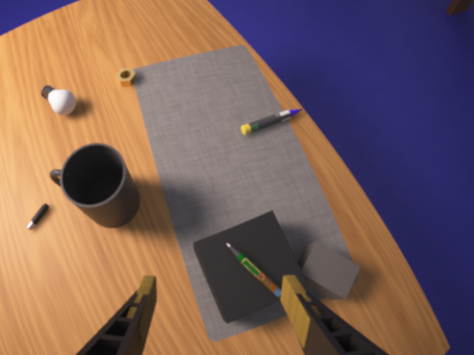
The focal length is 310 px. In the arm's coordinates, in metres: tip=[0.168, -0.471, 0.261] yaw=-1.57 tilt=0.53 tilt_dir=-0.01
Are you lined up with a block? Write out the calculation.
Block: pixel (327, 271)
Going straight down, the gripper lands at: (204, 295)
Error right in the image ≈ 0.161 m
Error up in the image ≈ 0.025 m
Image right, in the arm's axes = (cos(yaw), sin(yaw)) = (cos(-1.57), sin(-1.57)) = (0.001, -1.000)
Image up, in the arm's axes = (-sin(yaw), cos(yaw)) = (1.000, 0.001)
Move = error right · image right + error up · image up = 0.161 · (0.001, -1.000) + 0.025 · (1.000, 0.001) = (0.025, -0.161) m
New position = tip + move = (0.168, -0.471) + (0.025, -0.161) = (0.193, -0.632) m
Distance to move = √(0.025² + (-0.161)²) = 0.163 m
Lined up (within 0.02 m)? 0.163 ≥ 0.02, so no
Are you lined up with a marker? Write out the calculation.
Marker: pixel (268, 121)
Going straight down, the gripper lands at: (204, 295)
Error right in the image ≈ 0.102 m
Error up in the image ≈ 0.272 m
Image right, in the arm's axes = (cos(yaw), sin(yaw)) = (cos(-1.57), sin(-1.57)) = (0.001, -1.000)
Image up, in the arm's axes = (-sin(yaw), cos(yaw)) = (1.000, 0.001)
Move = error right · image right + error up · image up = 0.102 · (0.001, -1.000) + 0.272 · (1.000, 0.001) = (0.272, -0.102) m
New position = tip + move = (0.168, -0.471) + (0.272, -0.102) = (0.440, -0.573) m
Distance to move = √(0.272² + (-0.102)²) = 0.290 m
Lined up (within 0.02 m)? 0.290 ≥ 0.02, so no
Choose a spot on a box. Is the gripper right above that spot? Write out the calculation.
Box: pixel (235, 276)
Going straight down, the gripper lands at: (204, 295)
Error right in the image ≈ 0.035 m
Error up in the image ≈ 0.023 m
Image right, in the arm's axes = (cos(yaw), sin(yaw)) = (cos(-1.57), sin(-1.57)) = (0.001, -1.000)
Image up, in the arm's axes = (-sin(yaw), cos(yaw)) = (1.000, 0.001)
Move = error right · image right + error up · image up = 0.035 · (0.001, -1.000) + 0.023 · (1.000, 0.001) = (0.023, -0.035) m
New position = tip + move = (0.168, -0.471) + (0.023, -0.035) = (0.191, -0.506) m
Distance to move = √(0.023² + (-0.035)²) = 0.042 m
Lined up (within 0.02 m)? 0.042 ≥ 0.02, so no
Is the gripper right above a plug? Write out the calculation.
Plug: pixel (38, 216)
Going straight down, the gripper lands at: (204, 295)
Error right in the image ≈ -0.257 m
Error up in the image ≈ 0.097 m
Image right, in the arm's axes = (cos(yaw), sin(yaw)) = (cos(-1.57), sin(-1.57)) = (0.001, -1.000)
Image up, in the arm's axes = (-sin(yaw), cos(yaw)) = (1.000, 0.001)
Move = error right · image right + error up · image up = -0.257 · (0.001, -1.000) + 0.097 · (1.000, 0.001) = (0.097, 0.257) m
New position = tip + move = (0.168, -0.471) + (0.097, 0.257) = (0.265, -0.214) m
Distance to move = √(0.097² + 0.257²) = 0.275 m
Lined up (within 0.02 m)? 0.275 ≥ 0.02, so no
